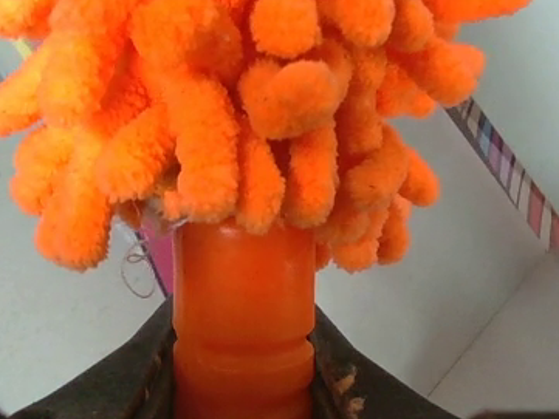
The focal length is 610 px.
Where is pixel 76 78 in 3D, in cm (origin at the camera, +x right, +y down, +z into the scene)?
(-2.6, -1.7, 7.8)

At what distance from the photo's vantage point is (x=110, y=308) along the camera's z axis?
18.84 inches

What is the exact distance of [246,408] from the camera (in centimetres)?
9.8

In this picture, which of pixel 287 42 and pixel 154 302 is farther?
pixel 154 302

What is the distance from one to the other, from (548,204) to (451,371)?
0.12 m

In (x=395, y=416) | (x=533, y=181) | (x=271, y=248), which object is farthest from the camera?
(x=533, y=181)

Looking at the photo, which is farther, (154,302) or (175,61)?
(154,302)

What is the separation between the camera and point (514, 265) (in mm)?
338

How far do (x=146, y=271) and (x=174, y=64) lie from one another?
0.43 meters

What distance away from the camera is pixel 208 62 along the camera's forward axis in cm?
8.4

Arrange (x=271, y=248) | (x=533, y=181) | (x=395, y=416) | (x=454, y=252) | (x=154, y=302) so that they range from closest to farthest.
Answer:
1. (x=395, y=416)
2. (x=271, y=248)
3. (x=454, y=252)
4. (x=533, y=181)
5. (x=154, y=302)

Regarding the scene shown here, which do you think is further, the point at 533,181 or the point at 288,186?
the point at 533,181

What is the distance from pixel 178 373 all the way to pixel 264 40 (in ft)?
0.18

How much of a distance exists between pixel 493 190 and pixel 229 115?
0.952ft

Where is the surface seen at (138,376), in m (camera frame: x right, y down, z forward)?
(-0.021, 0.025, 0.091)

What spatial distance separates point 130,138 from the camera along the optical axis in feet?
0.27

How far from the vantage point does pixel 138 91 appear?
8.6 cm

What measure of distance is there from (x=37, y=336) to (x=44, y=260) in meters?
0.06

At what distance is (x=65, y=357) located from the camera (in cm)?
45.3

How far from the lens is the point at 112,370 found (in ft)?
0.31

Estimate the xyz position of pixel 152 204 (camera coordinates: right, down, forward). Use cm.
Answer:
(-1.9, -0.1, 9.3)

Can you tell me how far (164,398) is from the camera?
9.0 centimetres
